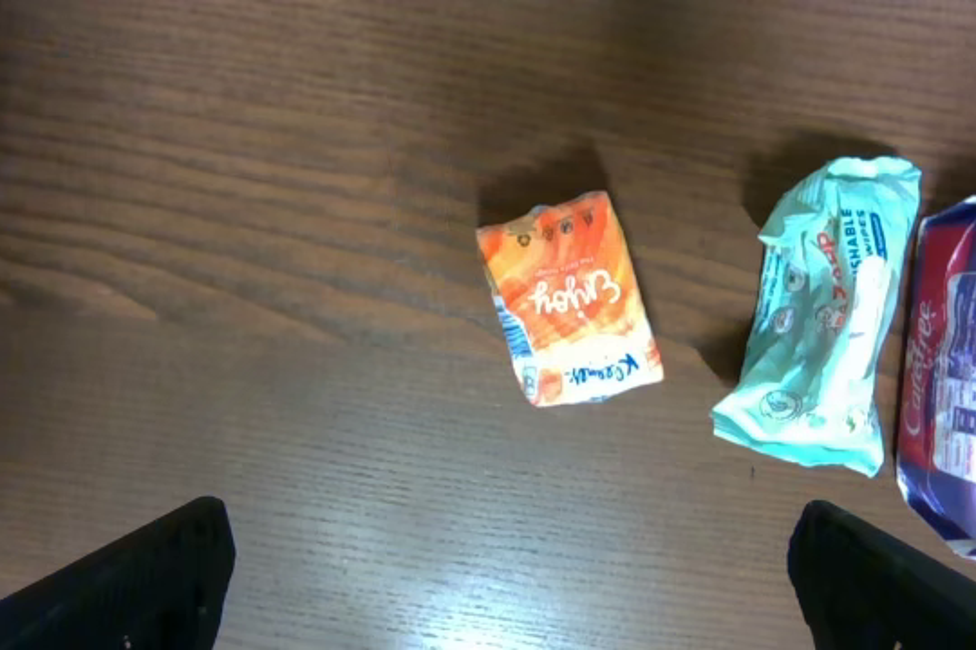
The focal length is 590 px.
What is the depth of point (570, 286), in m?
0.206
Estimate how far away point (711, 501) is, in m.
0.247
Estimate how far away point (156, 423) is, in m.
0.243
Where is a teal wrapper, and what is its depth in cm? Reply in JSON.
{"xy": [823, 315], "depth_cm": 20.8}
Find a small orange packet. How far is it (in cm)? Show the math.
Position in the image: (570, 298)
Edges: (540, 206), (597, 399)
Span in the image = sqrt((597 - 540)^2 + (399 - 206)^2) = 201 px
True span: about 7.3 cm
Depth = focal length * true span / span in the image = 590 * 7.3 / 201 = 21.4 cm
